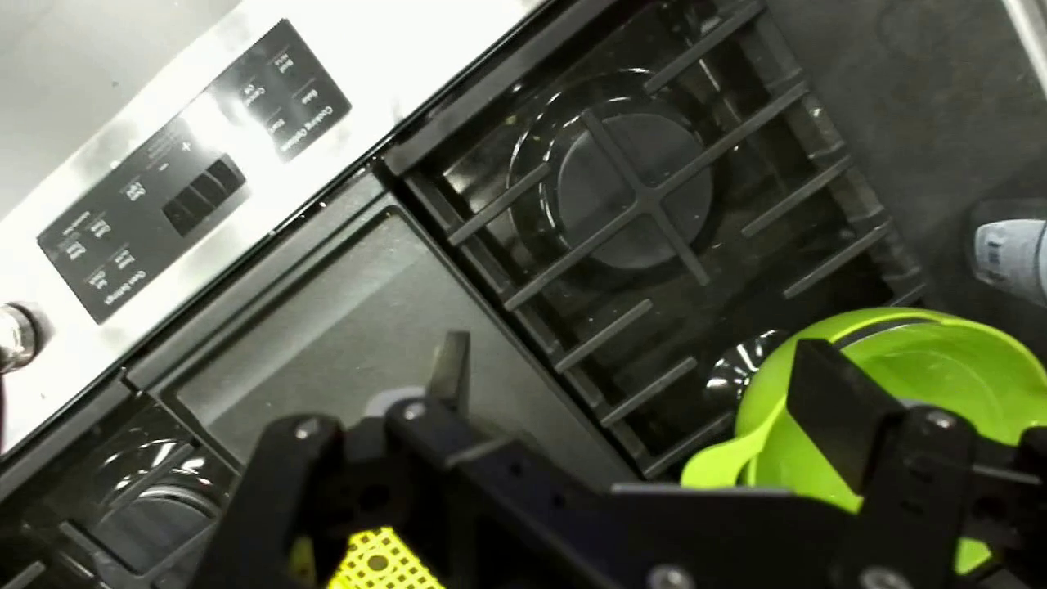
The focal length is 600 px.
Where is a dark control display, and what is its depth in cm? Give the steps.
Pixel: (165, 197)
Edges: (65, 281), (318, 63)
Size in pixels = √((318 − 65)² + (281 − 63)²) = 334 px
True size ≈ 23.5 cm
Depth = focal length × true size ÷ size in pixels = 600 × 23.5 ÷ 334 = 42.2 cm
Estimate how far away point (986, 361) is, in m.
0.363
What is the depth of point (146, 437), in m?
0.444
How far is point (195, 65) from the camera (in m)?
0.398
